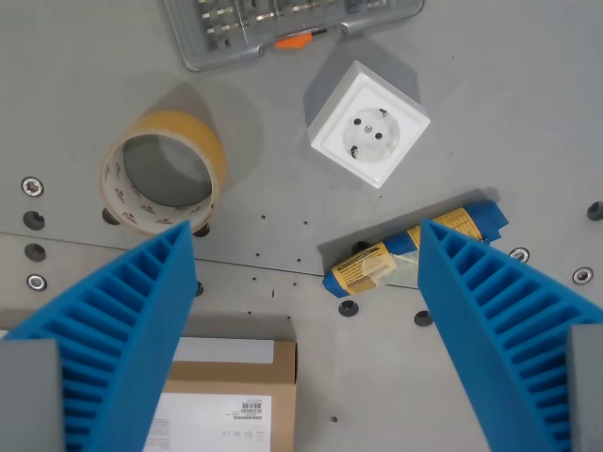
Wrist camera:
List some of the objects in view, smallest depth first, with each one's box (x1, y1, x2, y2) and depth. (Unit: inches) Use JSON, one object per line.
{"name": "white power socket", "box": [308, 61, 431, 188], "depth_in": 16.1}
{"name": "yellow tape roll", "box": [99, 110, 227, 234], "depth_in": 17.0}
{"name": "blue plastic roll", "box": [323, 201, 508, 298], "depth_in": 17.8}
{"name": "cardboard box", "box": [144, 338, 297, 452], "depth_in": 18.8}

